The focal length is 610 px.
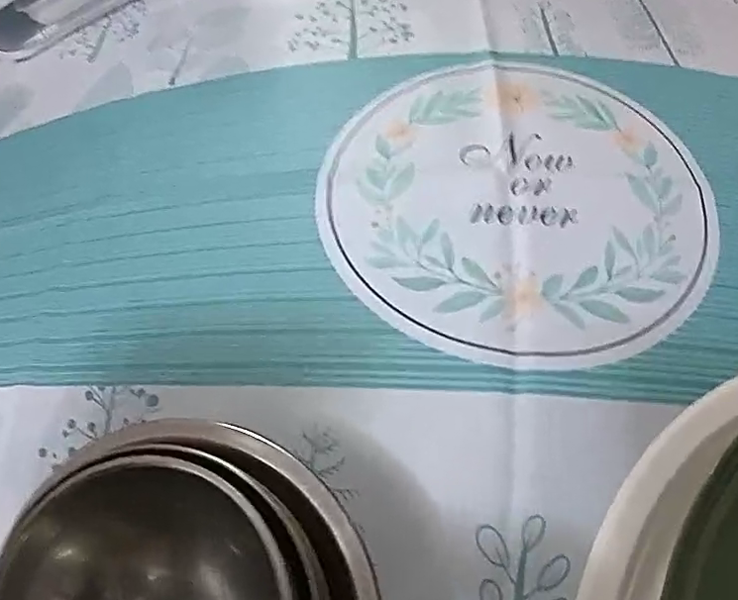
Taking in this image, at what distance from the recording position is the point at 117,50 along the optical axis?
0.450 m

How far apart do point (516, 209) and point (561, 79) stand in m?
0.112

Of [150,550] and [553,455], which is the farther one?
[553,455]

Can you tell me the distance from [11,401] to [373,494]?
0.201 meters

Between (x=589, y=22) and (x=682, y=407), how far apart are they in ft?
0.895

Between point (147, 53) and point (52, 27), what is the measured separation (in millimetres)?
151

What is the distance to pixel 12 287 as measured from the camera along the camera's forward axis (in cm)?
32.4

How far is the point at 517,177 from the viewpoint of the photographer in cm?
29.6

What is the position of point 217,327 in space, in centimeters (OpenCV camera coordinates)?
(-7.0, 1.2, 27.7)

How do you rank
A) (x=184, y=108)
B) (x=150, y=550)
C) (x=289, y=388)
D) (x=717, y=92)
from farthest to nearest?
(x=184, y=108) → (x=717, y=92) → (x=289, y=388) → (x=150, y=550)

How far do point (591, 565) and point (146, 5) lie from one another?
545 mm

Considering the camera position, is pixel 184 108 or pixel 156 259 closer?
pixel 156 259

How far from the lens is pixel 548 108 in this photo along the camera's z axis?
1.054 feet

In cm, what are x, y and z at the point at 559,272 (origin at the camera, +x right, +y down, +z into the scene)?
(8.4, -1.5, 26.3)

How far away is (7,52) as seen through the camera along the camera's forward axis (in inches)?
18.83

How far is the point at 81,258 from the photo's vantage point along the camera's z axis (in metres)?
0.321

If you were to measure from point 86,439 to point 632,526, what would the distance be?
23.7 centimetres

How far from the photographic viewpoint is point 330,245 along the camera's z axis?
0.290m

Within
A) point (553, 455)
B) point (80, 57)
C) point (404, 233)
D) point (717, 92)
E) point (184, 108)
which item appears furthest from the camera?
point (80, 57)

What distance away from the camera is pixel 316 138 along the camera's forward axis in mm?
334

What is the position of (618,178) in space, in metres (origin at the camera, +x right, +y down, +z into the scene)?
(0.126, -0.068, 0.288)

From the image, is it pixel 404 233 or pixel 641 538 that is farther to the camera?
pixel 404 233

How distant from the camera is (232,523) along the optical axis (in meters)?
0.157
